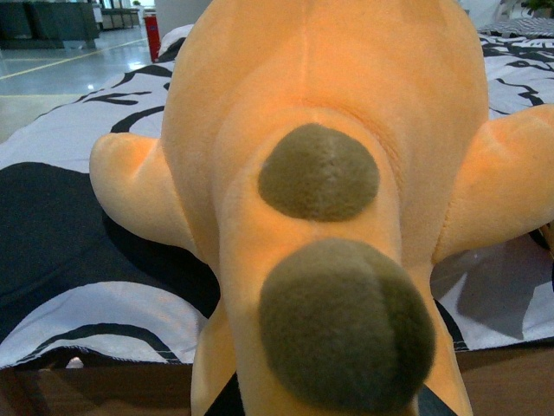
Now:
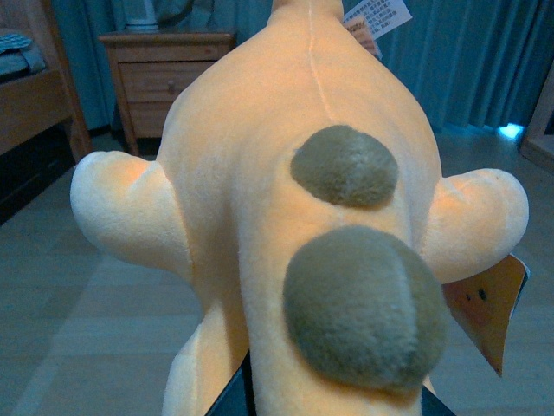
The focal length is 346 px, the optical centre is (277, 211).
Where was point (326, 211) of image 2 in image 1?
moved
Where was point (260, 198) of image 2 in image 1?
moved
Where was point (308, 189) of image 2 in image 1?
moved
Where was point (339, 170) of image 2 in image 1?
moved
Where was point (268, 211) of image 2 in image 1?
moved
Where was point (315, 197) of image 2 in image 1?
moved
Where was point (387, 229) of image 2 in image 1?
moved
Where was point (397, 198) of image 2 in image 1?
moved
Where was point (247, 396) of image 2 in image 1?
on the gripper
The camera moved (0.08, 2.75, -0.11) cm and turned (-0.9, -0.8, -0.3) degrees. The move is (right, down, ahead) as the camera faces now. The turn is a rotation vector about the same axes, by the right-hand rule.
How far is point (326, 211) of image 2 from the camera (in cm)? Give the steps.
In image 1: it moved, so can't triangulate
Depth: about 6.2 cm
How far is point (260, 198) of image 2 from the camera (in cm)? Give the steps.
In image 1: it moved, so can't triangulate
Depth: about 6.9 cm
